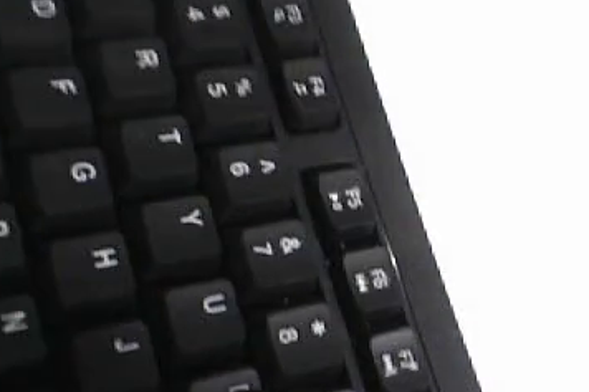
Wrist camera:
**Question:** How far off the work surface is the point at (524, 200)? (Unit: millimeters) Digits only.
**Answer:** 0

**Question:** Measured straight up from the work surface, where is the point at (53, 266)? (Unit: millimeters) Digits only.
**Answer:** 20

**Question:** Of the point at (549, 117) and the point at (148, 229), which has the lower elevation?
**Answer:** point at (549, 117)

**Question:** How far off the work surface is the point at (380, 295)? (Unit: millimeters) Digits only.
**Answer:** 23

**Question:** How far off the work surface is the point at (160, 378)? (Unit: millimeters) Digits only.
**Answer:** 19

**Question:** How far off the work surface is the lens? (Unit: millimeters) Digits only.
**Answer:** 174

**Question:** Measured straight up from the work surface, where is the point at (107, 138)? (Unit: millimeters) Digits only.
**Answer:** 18

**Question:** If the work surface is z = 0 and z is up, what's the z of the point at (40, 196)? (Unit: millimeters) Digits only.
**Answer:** 19

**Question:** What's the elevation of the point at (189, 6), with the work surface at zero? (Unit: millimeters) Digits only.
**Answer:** 20

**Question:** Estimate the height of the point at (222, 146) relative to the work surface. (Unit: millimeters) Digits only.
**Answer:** 20

